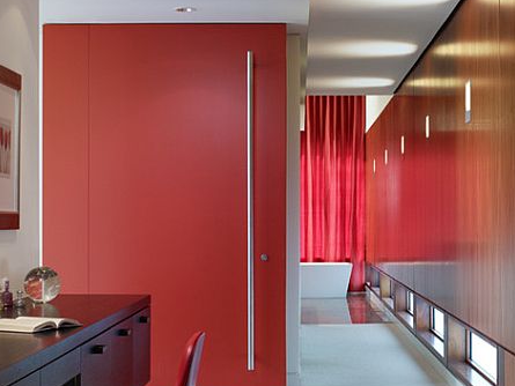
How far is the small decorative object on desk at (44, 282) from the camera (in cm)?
359.6
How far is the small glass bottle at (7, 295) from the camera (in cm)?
340.2
